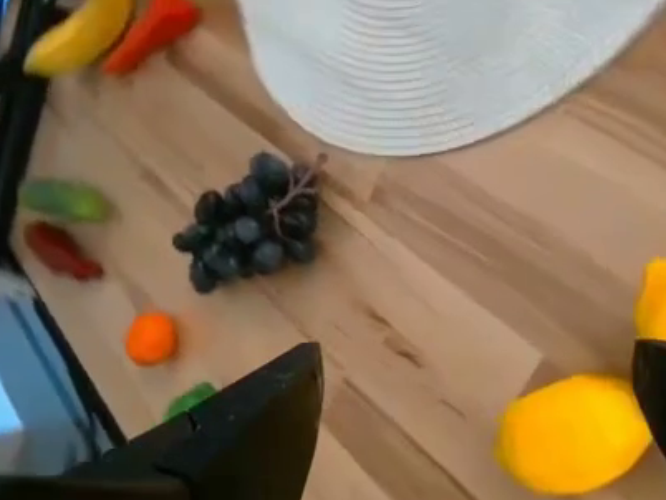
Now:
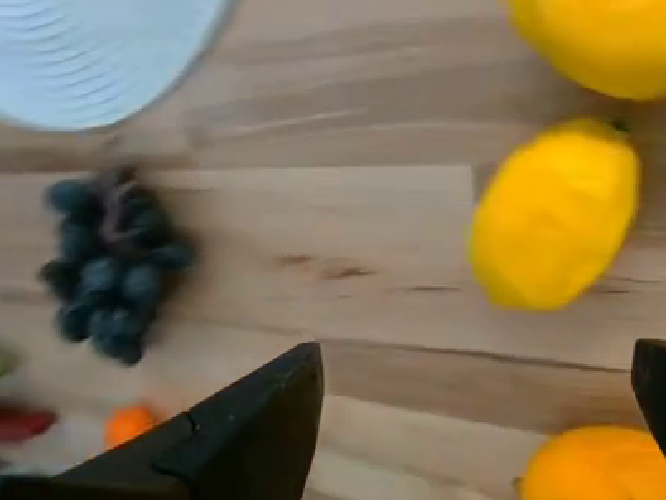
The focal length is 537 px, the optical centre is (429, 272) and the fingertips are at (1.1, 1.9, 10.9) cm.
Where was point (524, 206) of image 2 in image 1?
[560, 414]
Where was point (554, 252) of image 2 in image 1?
[558, 459]
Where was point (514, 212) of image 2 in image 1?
[551, 413]
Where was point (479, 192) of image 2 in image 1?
[536, 382]
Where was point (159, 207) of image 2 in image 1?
[314, 215]
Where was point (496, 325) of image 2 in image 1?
[478, 467]
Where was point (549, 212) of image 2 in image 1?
[573, 430]
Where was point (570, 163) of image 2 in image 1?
[608, 411]
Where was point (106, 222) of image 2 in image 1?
[280, 202]
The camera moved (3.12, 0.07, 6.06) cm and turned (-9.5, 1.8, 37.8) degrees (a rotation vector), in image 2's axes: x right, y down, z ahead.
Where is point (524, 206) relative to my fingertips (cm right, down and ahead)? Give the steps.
Match in image 1: (560, 414)
Lens distortion: small
Corrected for the turn = (560, 414) rotated by (9.5, -1.8, -37.8) degrees = (572, 226)
Shift in x = 572 − 524 = 48 px
Pixels from centre = 572 − 429 = 143 px
Depth = (focal length × move right − pixels from centre × move ahead) / shift = (537 × 3.12 − 143 × 6.06) / 48 = (1675.44 − 866.58) / 48 = 808.86 / 48 = 16.9 cm
Right of the camera = (x − centre x) × depth / focal length = (524 − 429) × 16.9 / 537 = 3.0 cm
Down from the camera = (y − centre y) × depth / focal length = (206 − 272) × 16.9 / 537 = -2.1 cm
Offset = (right, down, depth) − fingertips = (3.0, -2.1, 16.9) − (1.1, 1.9, 10.9) = (1.9, -4.0, 6.0) cm
If I closed now, would that point be between the fingertips? no
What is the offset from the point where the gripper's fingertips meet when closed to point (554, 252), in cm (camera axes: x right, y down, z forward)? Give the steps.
Match in image 1: (558, 459)
Lens distortion: small
Corrected for the turn = (558, 459) rotated by (9.5, -1.8, -37.8) degrees = (594, 262)
Shift in x = 594 − 554 = 40 px
Pixels from centre = 594 − 429 = 165 px
Depth = (focal length × move right − pixels from centre × move ahead) / shift = (537 × 3.12 − 165 × 6.06) / 40 = (1675.44 − 999.9) / 40 = 675.54 / 40 = 16.9 cm
Right of the camera = (x − centre x) × depth / focal length = (554 − 429) × 16.9 / 537 = 3.9 cm
Down from the camera = (y − centre y) × depth / focal length = (252 − 272) × 16.9 / 537 = -0.6 cm
Offset = (right, down, depth) − fingertips = (3.9, -0.6, 16.9) − (1.1, 1.9, 10.9) = (2.8, -2.5, 6.0) cm
If I closed now, would that point be between the fingertips? no
